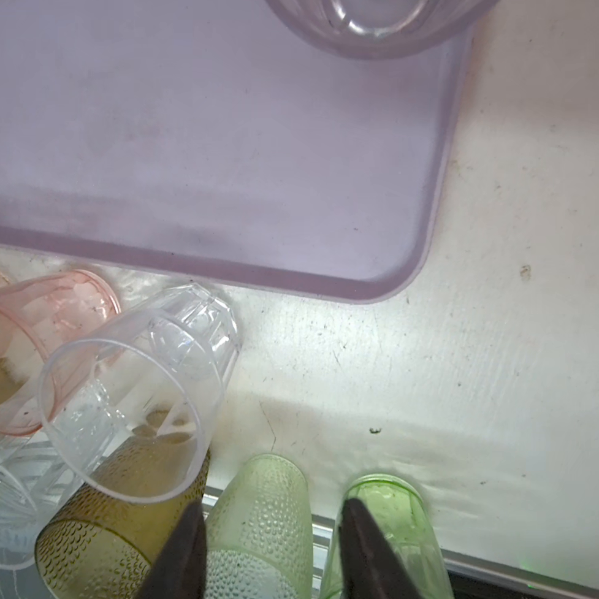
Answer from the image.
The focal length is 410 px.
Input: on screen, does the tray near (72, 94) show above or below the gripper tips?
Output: above
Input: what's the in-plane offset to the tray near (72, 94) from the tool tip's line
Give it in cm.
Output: left 10.7cm, then up 7.4cm
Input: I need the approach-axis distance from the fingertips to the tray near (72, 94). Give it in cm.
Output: about 19.3cm
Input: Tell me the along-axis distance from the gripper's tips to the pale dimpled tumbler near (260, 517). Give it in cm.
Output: about 9.0cm
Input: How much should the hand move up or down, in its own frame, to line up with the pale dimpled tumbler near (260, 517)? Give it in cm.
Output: down 12.3cm
